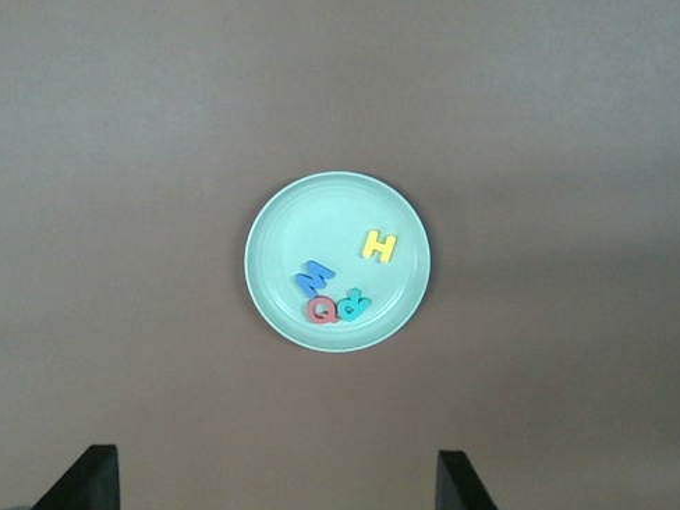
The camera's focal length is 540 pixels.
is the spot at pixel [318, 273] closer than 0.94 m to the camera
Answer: yes
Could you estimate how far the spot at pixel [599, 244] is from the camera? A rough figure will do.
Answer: 0.62 m
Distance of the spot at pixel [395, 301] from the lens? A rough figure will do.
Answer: 0.61 m
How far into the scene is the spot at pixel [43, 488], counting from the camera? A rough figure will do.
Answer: 0.65 m
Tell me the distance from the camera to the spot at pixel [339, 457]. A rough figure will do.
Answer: 0.66 m
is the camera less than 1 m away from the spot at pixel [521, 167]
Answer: yes
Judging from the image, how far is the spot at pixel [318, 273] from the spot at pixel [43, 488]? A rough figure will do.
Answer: 0.44 m
